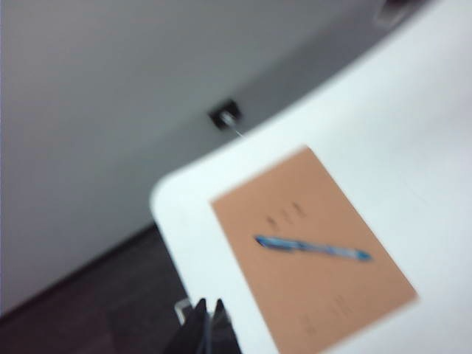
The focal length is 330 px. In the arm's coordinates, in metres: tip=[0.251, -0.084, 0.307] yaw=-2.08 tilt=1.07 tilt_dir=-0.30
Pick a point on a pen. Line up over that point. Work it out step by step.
Pen: at (273, 243)
Where the gripper would land: below the image
Error right in the image ≈ -0.072 m
Error up in the image ≈ 0.143 m
Image right, in the arm's axes = (cos(yaw), sin(yaw)) = (cos(-2.08), sin(-2.08)) = (-0.487, -0.873)
Image up, in the arm's axes = (-sin(yaw), cos(yaw)) = (0.873, -0.487)
Move = error right × image right + error up × image up = -0.072 × (-0.487, -0.873) + 0.143 × (0.873, -0.487) = (0.160, -0.007) m
Goal = tip + move = (0.251, -0.084) + (0.160, -0.007) = (0.411, -0.091) m
Distance to move = √(0.160² + (-0.007)²) = 0.160 m
Lined up to begin with (within 0.02 m)? 0.160 ≥ 0.02, so no
